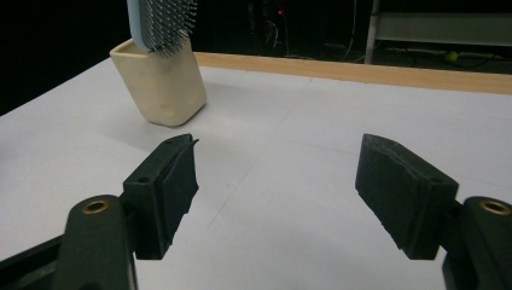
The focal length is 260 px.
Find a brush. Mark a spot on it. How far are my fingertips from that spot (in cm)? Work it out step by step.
Where the fingertips would meet: at (276, 160), depth ≈ 11.2 cm
Brush: at (162, 18), depth ≈ 26.0 cm
Ahead = object depth - fingertip depth = 26.0 - 11.2 = 14.8 cm
Right of the fingertips ≈ -10.1 cm
Down from the fingertips ≈ -13.2 cm
Distance = sqrt(ahead^2 + right^2 + down^2) = sqrt(14.8^2 + (-10.1)^2 + (-13.2)^2) = 22.3 cm
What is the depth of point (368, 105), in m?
0.334
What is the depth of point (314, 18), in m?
1.668
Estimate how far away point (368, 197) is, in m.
0.094
